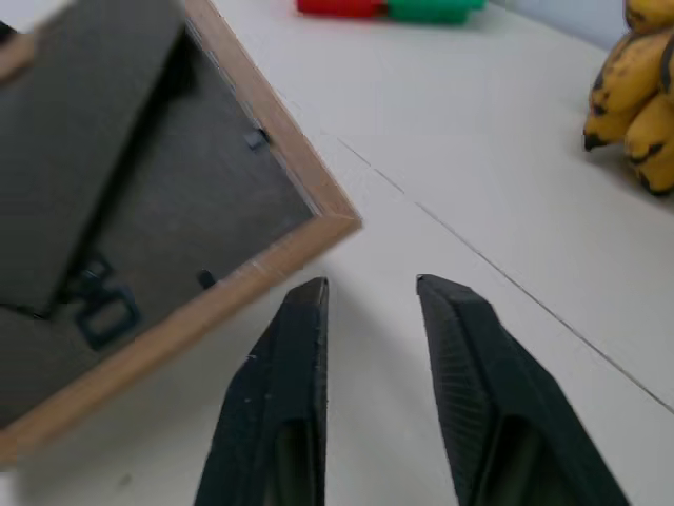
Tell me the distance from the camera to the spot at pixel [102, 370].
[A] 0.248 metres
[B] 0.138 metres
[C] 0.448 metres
[B] 0.138 metres
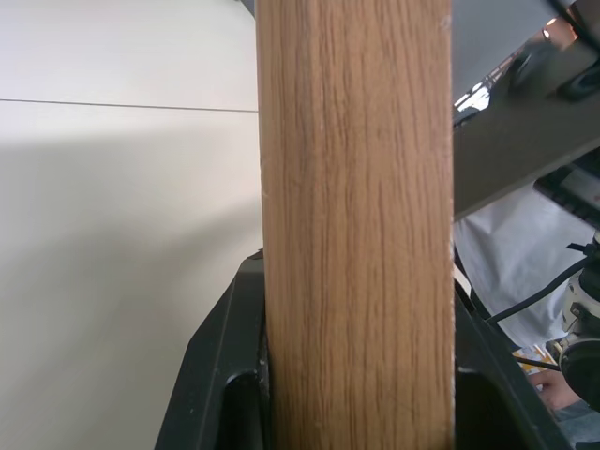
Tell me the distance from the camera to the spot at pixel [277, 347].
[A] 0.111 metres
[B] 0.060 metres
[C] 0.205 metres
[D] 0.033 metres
[B] 0.060 metres
